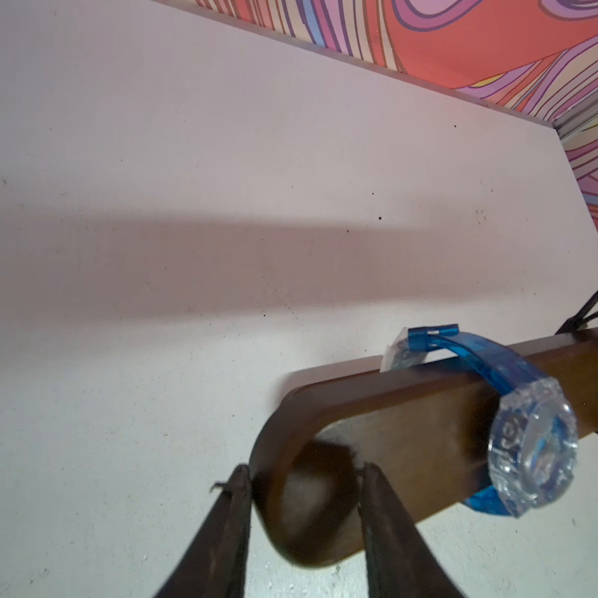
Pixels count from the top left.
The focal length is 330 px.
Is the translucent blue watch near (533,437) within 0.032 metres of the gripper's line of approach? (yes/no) no
